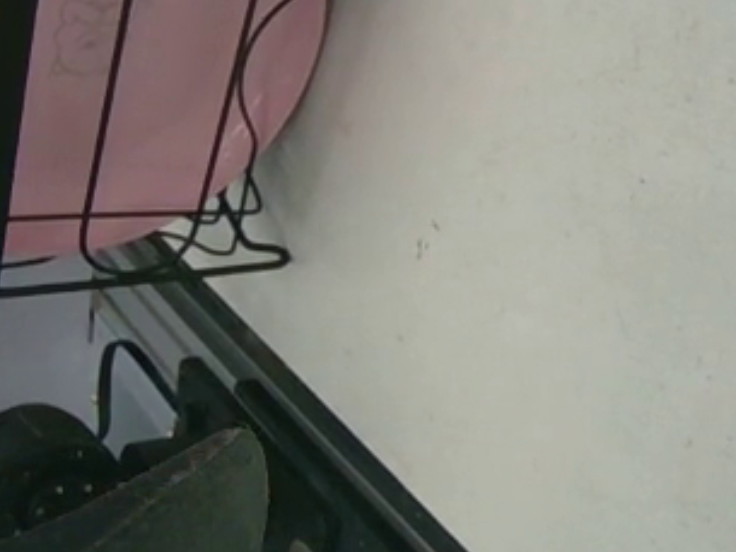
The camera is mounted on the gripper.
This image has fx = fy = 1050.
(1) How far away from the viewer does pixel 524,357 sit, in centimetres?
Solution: 39.8 cm
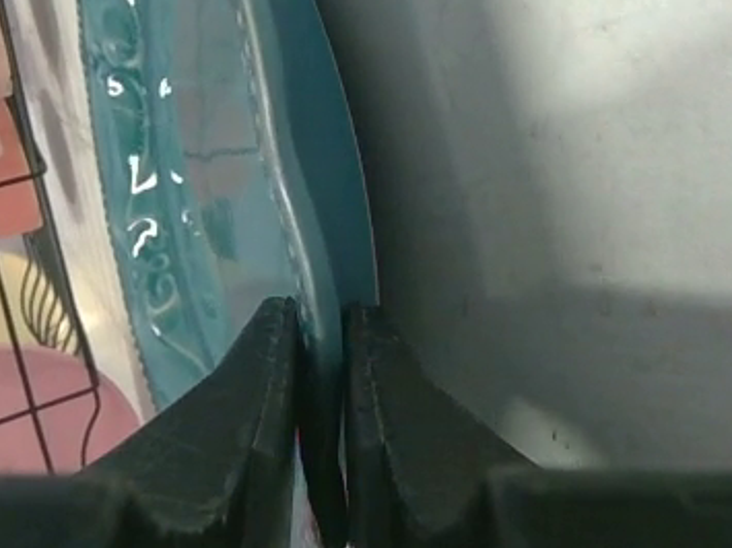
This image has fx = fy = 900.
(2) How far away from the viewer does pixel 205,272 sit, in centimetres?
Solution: 26.0 cm
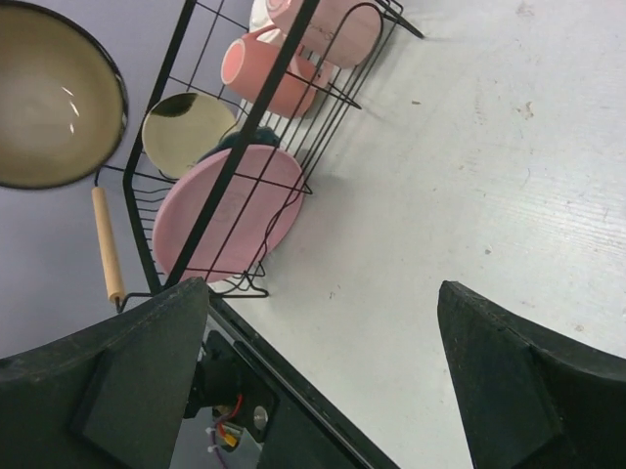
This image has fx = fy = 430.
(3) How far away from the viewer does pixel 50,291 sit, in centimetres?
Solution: 71.5 cm
